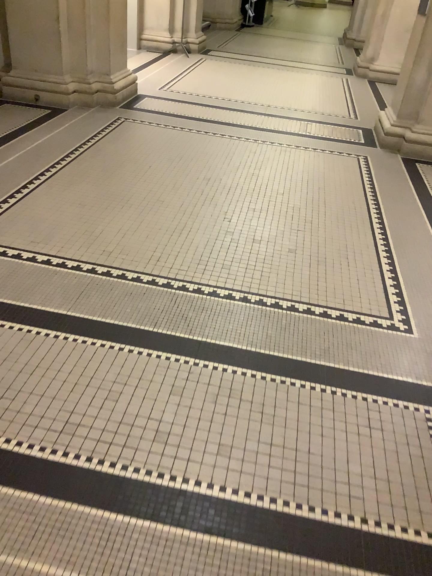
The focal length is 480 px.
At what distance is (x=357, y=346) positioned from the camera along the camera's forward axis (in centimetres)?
218

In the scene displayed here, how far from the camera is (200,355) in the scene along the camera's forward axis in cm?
201

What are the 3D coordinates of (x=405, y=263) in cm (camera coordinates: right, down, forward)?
(114, -11, 287)

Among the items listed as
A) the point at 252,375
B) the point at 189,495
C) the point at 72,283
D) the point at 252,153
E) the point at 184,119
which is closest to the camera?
the point at 189,495

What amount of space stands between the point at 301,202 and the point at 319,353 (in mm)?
1613

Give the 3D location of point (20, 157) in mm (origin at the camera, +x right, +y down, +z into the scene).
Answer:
(-1494, -952, 3662)

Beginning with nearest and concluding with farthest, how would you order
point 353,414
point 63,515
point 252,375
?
1. point 63,515
2. point 353,414
3. point 252,375

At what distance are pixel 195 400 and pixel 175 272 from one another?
88 centimetres

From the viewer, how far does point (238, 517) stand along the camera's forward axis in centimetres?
142

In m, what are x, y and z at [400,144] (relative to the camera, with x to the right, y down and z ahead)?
(1.81, -1.34, 4.66)

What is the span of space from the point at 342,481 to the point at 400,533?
0.22m

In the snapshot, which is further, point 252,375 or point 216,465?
point 252,375

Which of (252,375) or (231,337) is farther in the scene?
(231,337)

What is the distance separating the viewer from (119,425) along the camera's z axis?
65.9 inches

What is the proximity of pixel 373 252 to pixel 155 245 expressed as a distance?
1.33 meters

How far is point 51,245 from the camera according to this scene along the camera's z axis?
262 centimetres

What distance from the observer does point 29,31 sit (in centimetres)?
455

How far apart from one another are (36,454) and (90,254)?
1259 millimetres

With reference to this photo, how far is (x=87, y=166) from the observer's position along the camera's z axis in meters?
3.61

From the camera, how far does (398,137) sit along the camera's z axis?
15.3 ft

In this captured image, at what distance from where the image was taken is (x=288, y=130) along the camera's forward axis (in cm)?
493

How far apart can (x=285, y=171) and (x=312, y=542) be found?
308 centimetres

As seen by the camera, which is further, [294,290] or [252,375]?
[294,290]
